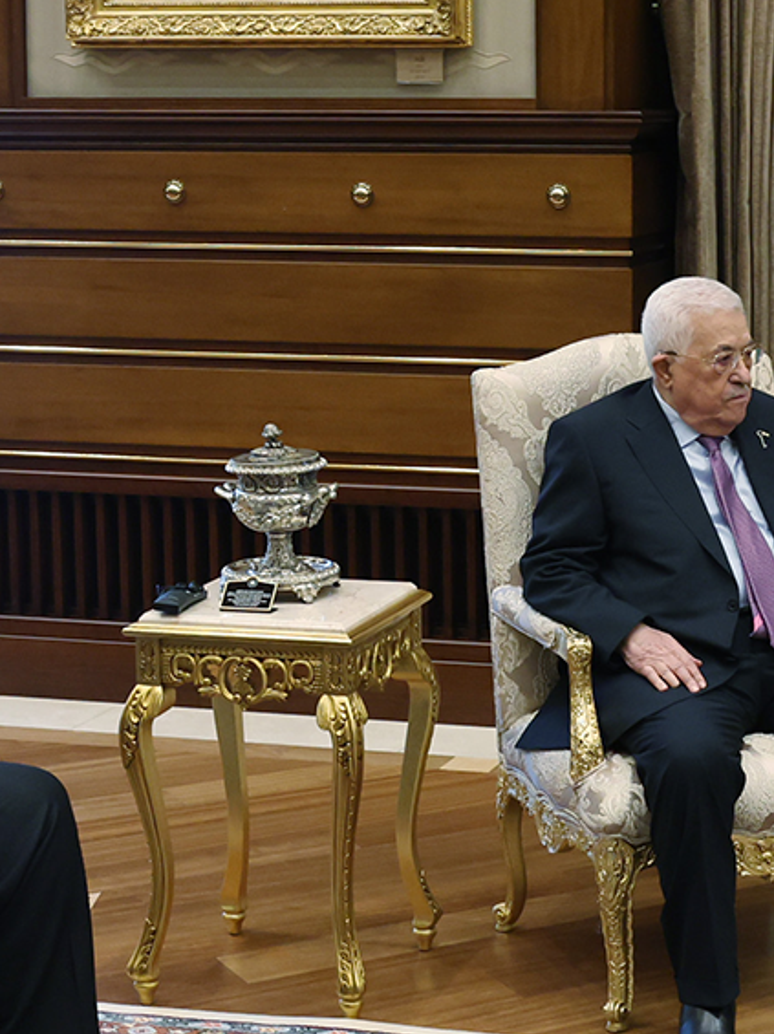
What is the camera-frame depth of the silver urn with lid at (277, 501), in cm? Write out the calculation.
Edge pixels: (272, 422), (281, 590)
Physical span parallel to the image plane: about 30.8 cm
Span in pixels = sqrt((281 - 272)^2 + (590 - 422)^2) = 168 px
Focal length: about 2240 px
Depth = focal length * physical span / span in pixels = 2240 * 30.8 / 168 = 410.7 cm
